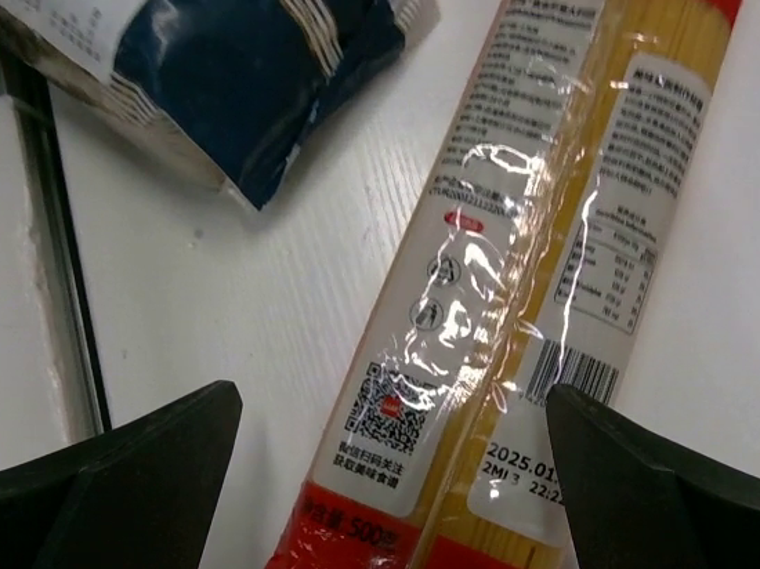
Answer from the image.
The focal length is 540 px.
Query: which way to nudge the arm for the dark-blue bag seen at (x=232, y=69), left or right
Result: left
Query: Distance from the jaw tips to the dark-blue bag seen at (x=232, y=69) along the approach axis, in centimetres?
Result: 8.1
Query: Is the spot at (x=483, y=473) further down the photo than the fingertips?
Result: yes
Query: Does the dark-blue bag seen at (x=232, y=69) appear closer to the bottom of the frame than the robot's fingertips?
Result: no
